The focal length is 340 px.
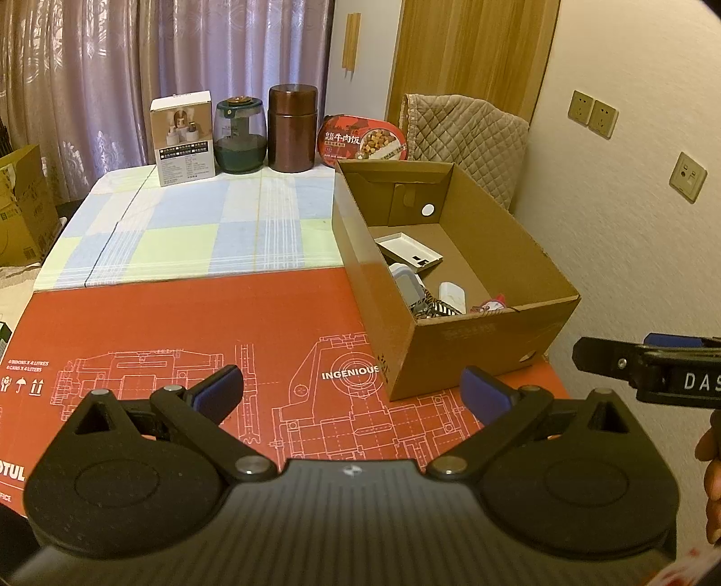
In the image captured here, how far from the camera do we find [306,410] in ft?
1.110

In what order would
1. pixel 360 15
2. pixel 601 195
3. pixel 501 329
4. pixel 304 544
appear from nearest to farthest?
1. pixel 304 544
2. pixel 501 329
3. pixel 601 195
4. pixel 360 15

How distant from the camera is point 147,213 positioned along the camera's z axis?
570 mm

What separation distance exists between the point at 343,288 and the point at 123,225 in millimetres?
450

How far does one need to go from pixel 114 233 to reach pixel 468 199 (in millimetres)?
643

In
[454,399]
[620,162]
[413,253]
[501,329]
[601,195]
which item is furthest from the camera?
[601,195]

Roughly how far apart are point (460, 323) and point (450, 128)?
0.716m

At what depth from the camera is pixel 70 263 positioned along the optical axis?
1.467ft

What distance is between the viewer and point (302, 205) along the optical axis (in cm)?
63.7

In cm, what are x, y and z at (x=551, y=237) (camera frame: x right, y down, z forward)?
(62.3, -15.8, 91.9)

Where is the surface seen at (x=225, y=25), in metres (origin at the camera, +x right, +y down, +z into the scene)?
(-0.564, -1.158, 1.072)

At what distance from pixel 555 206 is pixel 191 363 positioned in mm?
1026

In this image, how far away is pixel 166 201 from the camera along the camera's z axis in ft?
1.995

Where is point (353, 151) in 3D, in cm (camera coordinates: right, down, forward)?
(0.3, -31.7, 74.0)

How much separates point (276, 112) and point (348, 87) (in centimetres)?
56.7

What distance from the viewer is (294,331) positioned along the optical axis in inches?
16.36

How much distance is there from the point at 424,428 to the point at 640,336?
0.726m

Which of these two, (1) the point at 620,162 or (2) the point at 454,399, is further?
(1) the point at 620,162

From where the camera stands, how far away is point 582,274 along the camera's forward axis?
0.815 metres

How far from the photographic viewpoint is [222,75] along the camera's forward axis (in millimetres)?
1238

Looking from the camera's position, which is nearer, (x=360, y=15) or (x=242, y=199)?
(x=242, y=199)

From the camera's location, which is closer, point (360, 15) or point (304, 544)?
point (304, 544)

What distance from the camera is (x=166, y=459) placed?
0.055 metres
